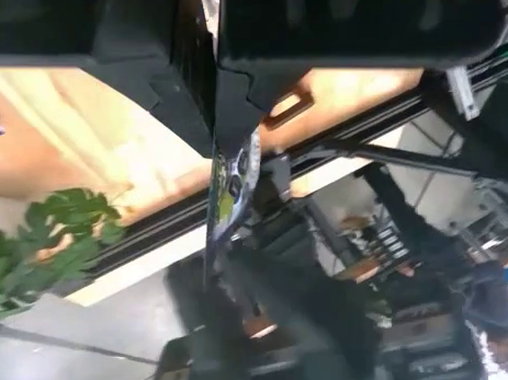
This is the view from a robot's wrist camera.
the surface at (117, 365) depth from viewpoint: 358 centimetres
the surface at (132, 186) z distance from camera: 51 centimetres
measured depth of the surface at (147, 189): 52 centimetres
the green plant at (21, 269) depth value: 35 centimetres
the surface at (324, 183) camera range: 78 centimetres
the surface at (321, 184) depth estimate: 78 centimetres
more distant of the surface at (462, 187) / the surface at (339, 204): the surface at (462, 187)
